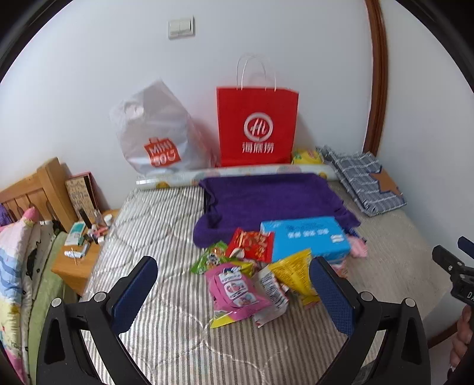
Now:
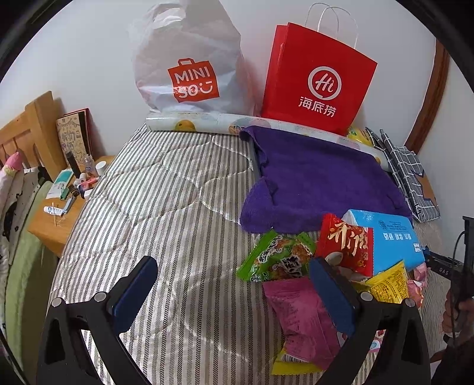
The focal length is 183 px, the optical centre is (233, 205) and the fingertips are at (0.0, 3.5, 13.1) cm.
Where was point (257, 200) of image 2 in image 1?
[200, 227]
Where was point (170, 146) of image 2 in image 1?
[154, 201]
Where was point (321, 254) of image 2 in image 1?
[229, 252]
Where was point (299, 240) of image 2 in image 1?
[217, 246]
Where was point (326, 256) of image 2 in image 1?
[231, 252]
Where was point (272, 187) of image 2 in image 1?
[216, 217]
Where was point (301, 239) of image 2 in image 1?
[219, 245]
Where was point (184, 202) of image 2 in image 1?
[163, 235]
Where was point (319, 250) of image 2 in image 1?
[228, 250]
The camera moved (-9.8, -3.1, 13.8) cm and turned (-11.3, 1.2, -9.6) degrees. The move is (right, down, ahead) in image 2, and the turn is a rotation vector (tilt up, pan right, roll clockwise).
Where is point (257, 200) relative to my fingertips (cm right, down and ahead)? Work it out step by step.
In image 1: (200, 227)
Lens distortion: small
With the camera's turn undone = (200, 227) rotated by (11.3, -1.2, 9.6) degrees = (196, 185)
Shift in x = 196 - 257 = -61 px
Pixels from centre = 196 - 233 = -37 px
Depth = (focal length * move right - pixels from centre * move ahead) / shift = (183 * (-9.8) - (-37) * 13.8) / (-61) = (-1793.4 - (-510.6)) / (-61) = -1282.8 / (-61) = 21.0 cm
Right of the camera = (x - centre x) * depth / focal length = (257 - 233) * 21.0 / 183 = 2.8 cm
Down from the camera = (y - centre y) * depth / focal length = (200 - 205) * 21.0 / 183 = -0.6 cm
From the fingertips = (right, down, depth) - fingertips = (2.8, -0.6, 21.0) - (0.0, 3.5, 13.1) = (2.8, -4.1, 7.9) cm
Between the fingers? no
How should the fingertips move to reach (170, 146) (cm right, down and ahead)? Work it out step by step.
In image 1: (154, 201)
Lens distortion: too large to triangulate
Estimated depth ≈ 31.1 cm
Right of the camera ≈ -11.8 cm
Down from the camera ≈ -11.0 cm
From the fingertips = (right, down, depth) - fingertips = (-11.8, -11.0, 31.1) - (0.0, 3.5, 13.1) = (-11.8, -14.5, 18.0) cm
Between the fingers? no
